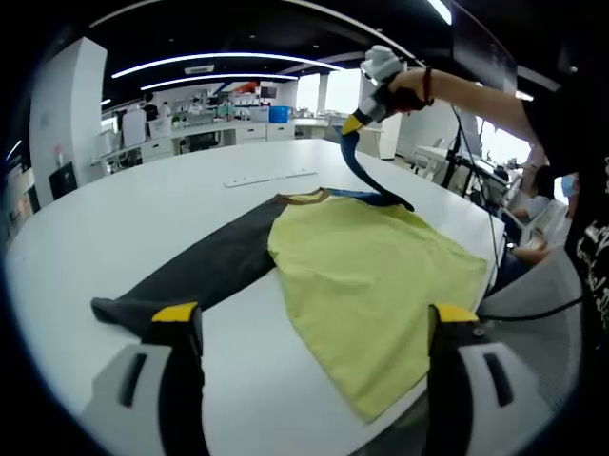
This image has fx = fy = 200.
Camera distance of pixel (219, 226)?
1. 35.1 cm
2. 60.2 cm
1. 35.1 cm
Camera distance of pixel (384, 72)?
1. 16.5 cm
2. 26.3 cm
2. 26.3 cm
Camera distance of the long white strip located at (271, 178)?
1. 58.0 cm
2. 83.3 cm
1. 58.0 cm
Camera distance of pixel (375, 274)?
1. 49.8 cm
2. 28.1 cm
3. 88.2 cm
2. 28.1 cm
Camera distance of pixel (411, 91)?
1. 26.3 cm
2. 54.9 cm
1. 26.3 cm
